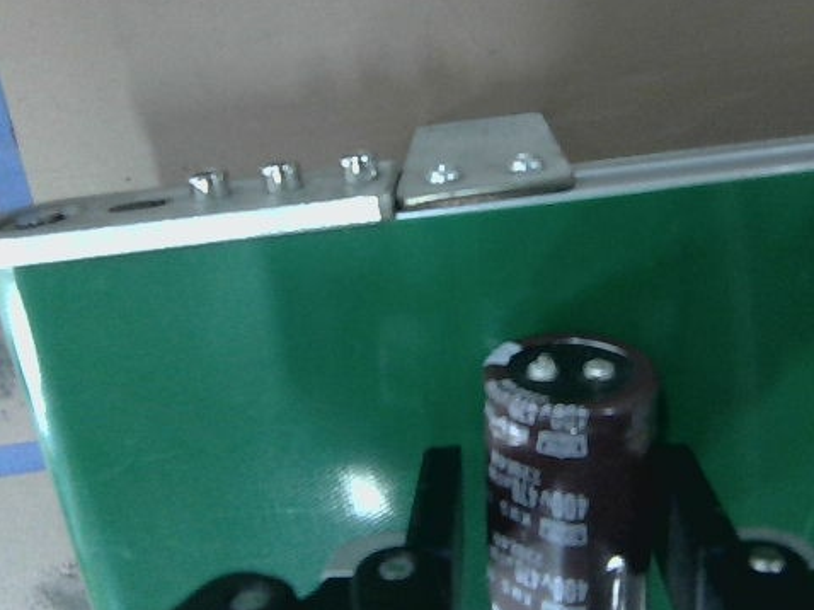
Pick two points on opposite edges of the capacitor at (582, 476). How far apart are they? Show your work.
Actual size ≈ 3.1 cm
Edges: (487, 479), (659, 475)
Size in pixels = √((659 − 487)² + (479 − 475)²) = 172 px
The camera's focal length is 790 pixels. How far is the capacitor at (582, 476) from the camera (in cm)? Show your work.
Distance from the camera = focal length × actual size / size in pixels = 790 × 3.1 / 172 = 14.2 cm
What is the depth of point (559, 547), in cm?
13.4
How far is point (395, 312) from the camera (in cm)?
15.1
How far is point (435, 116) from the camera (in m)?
0.210
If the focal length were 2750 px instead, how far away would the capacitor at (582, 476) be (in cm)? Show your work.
Distance from the camera = focal length × actual size / size in pixels = 2750 × 3.1 / 172 = 49.6 cm
